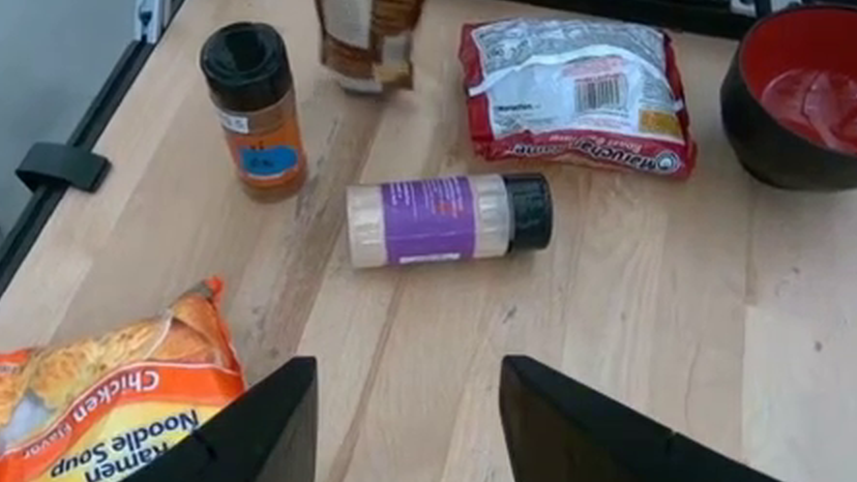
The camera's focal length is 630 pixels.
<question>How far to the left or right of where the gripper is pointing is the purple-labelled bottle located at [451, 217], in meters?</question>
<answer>right by 0.045 m</answer>
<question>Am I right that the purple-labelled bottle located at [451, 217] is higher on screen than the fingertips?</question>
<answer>yes</answer>
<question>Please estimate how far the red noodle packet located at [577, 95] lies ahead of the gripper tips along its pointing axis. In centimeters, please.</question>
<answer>28.8 cm</answer>
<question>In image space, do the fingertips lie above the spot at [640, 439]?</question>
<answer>yes</answer>
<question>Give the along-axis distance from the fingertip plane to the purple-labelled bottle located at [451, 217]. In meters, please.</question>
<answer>0.231 m</answer>
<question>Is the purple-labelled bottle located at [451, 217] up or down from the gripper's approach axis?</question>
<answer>down</answer>
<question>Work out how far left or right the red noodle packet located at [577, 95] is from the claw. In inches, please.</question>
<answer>right by 4.9 in</answer>
